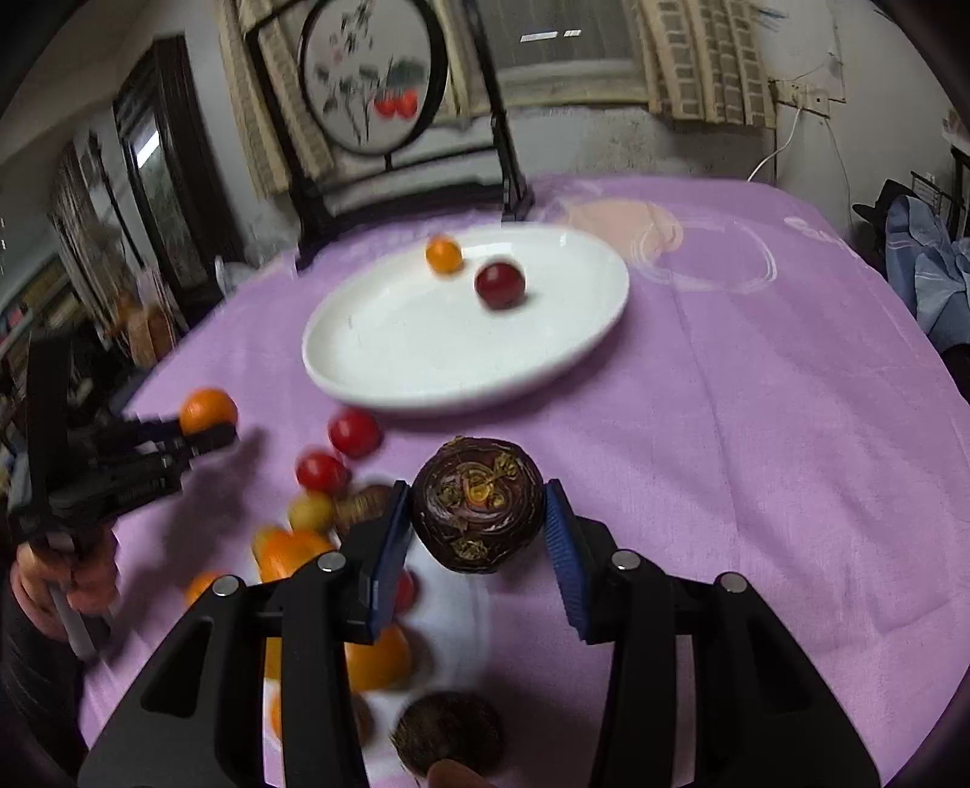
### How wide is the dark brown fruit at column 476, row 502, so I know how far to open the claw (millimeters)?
42

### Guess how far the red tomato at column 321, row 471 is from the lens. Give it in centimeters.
18.7

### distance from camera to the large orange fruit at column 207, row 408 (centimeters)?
19.8

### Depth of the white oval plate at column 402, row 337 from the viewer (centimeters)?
29.0

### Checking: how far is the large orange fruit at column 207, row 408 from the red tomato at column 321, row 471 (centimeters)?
10.0

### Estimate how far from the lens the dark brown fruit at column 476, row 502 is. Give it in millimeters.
105

